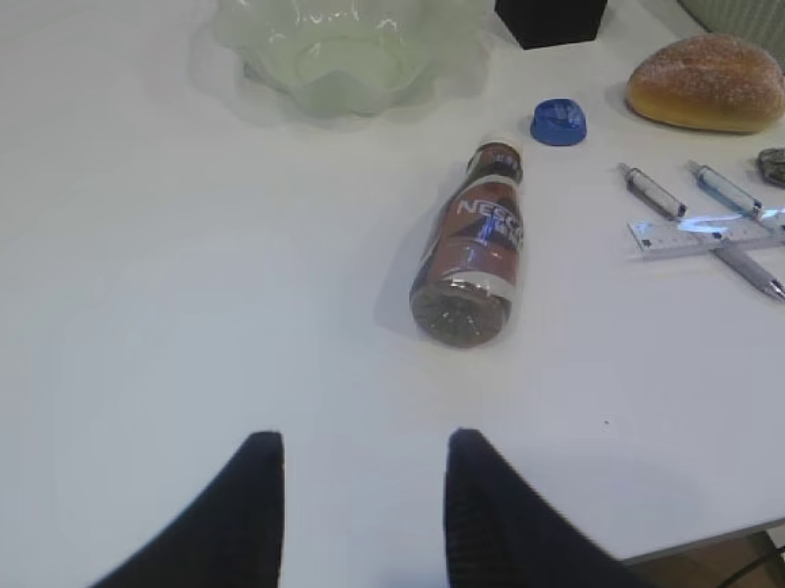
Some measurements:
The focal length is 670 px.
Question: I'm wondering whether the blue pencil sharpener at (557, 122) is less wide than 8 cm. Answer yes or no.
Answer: yes

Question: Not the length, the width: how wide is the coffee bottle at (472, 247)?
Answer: 5.2 cm

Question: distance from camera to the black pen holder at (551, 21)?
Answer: 58.8 cm

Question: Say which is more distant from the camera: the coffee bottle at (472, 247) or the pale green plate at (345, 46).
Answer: the pale green plate

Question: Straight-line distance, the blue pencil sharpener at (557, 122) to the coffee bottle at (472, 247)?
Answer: 19.4 cm

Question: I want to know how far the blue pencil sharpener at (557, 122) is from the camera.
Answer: 51.1 cm

